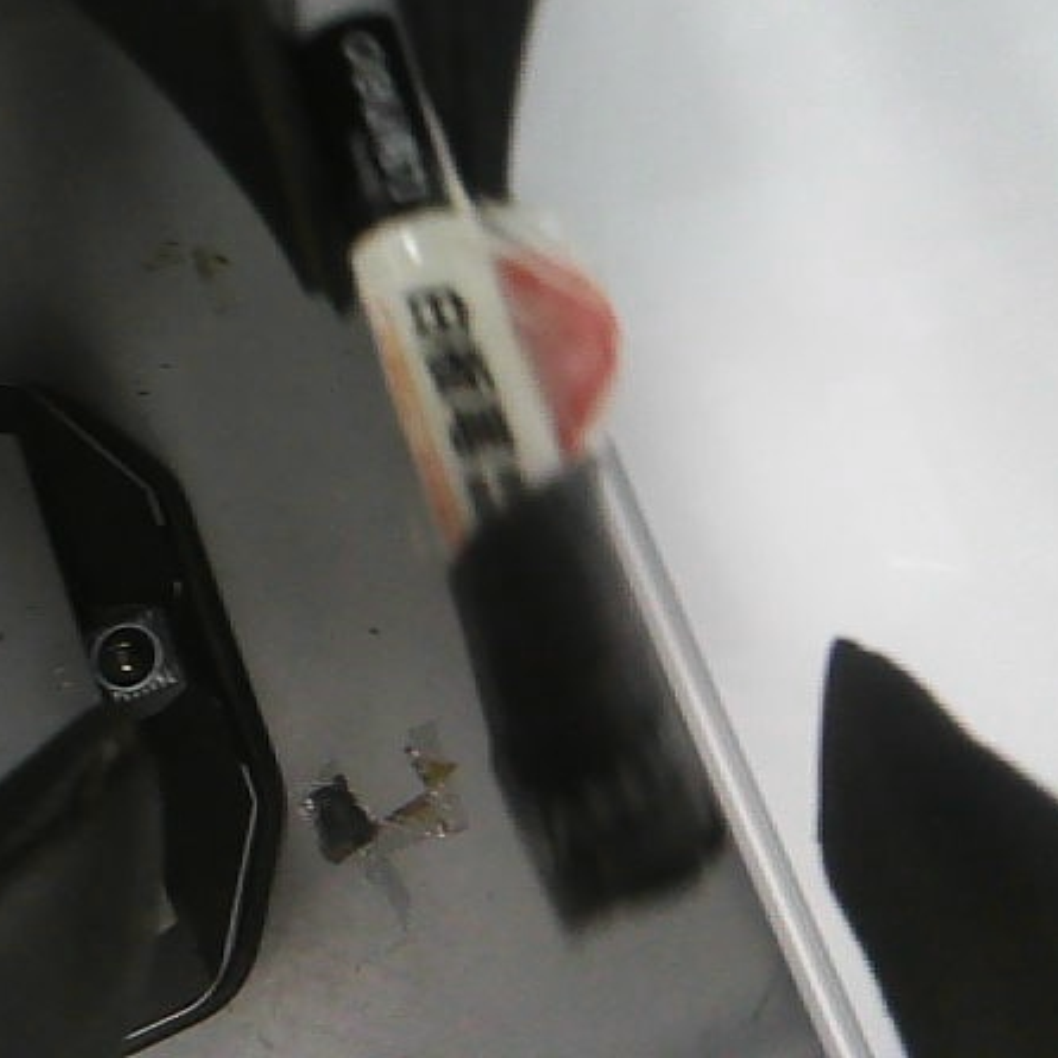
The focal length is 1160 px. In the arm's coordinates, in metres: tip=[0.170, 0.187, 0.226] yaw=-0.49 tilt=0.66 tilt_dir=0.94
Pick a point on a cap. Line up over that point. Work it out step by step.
Cap: at (581, 702)
Spot straight below the gripper: (498, 778)
Gap right in the picture ≈ 0.006 m
Gap up in the picture ≈ 0.006 m
Picture right, in the arm's axes = (cos(yaw), sin(yaw)) = (cos(-0.49), sin(-0.49)) = (0.882, -0.471)
Picture up, in the arm's axes = (-sin(yaw), cos(yaw)) = (0.471, 0.882)
Move = gap right * picture right + gap up * picture up = 0.006 * (0.882, -0.471) + 0.006 * (0.471, 0.882) = (0.008, 0.002) m
Goal = tip + move = (0.170, 0.187) + (0.008, 0.002) = (0.178, 0.189) m
Length of the move = sqrt(0.008^2 + 0.002^2) = 0.008 m
Already lined up (within 0.02 m)? 0.008 < 0.02, so yes
